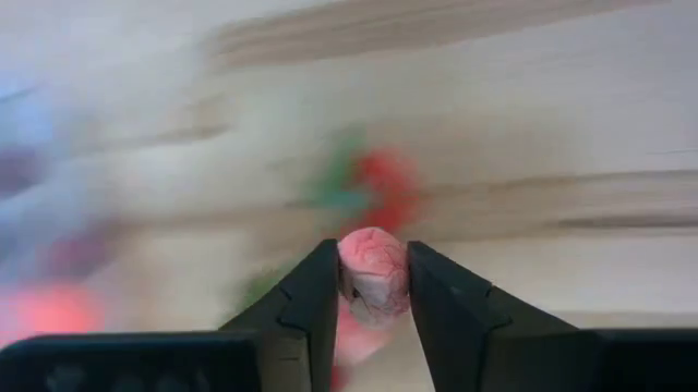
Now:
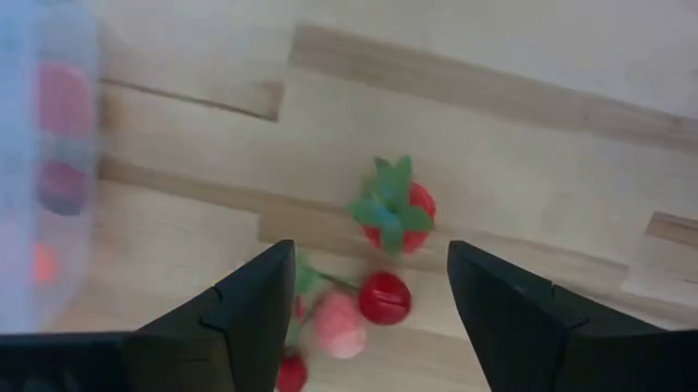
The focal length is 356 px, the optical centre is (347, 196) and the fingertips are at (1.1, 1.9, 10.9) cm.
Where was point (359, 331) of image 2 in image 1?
[371, 325]
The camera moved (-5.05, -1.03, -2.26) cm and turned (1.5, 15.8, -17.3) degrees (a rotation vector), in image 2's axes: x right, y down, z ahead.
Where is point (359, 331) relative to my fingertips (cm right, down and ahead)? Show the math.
Same point in image 1: (371, 325)
Lens distortion: small
With the camera's turn undone = (371, 325) rotated by (-1.5, -15.8, 17.3) degrees = (230, 326)
Disparity in x = 230 − 359 = -129 px
Pixels from centre = 230 − 347 = -117 px
Depth = (focal length × move right − pixels from centre × move ahead) ÷ disparity = (356 × (-5.05) − (-117) × (-2.26)) ÷ (-129) = (-1797.8 − 264.42) ÷ (-129) = -2062.22 ÷ (-129) = 16.0 cm
Right of the camera = (x − centre x) × depth ÷ focal length = (359 − 347) × 16.0 ÷ 356 = 0.5 cm
Down from the camera = (y − centre y) × depth ÷ focal length = (331 − 196) × 16.0 ÷ 356 = 6.1 cm
From the fingertips = (right, down, depth) − fingertips = (0.5, 6.1, 16.0) − (1.1, 1.9, 10.9) = (-0.6, 4.2, 5.1) cm
Would the fingertips close on that exact spot? no
